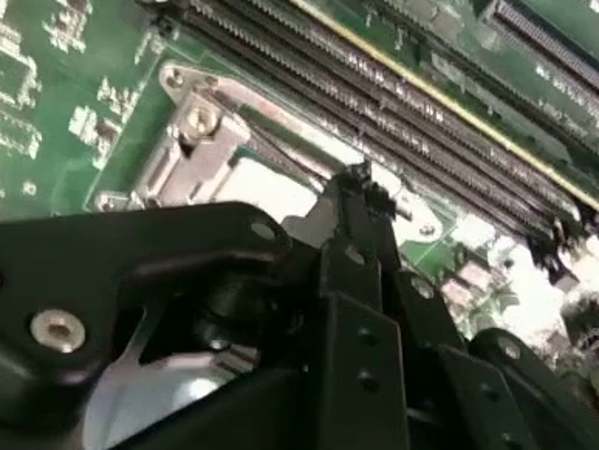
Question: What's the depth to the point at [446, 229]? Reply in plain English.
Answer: 8.1 inches from the camera.

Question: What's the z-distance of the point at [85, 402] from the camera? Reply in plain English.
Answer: 2.9 inches, roughly.

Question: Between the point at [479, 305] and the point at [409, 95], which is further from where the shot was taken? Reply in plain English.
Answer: The point at [479, 305] is deeper.

